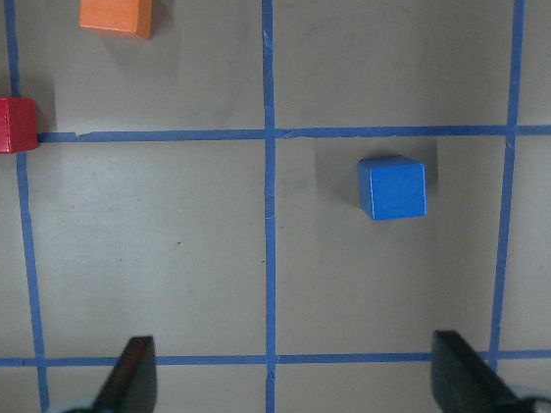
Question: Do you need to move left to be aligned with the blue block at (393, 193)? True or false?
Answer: False.

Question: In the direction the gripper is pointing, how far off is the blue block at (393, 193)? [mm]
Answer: 247 mm.

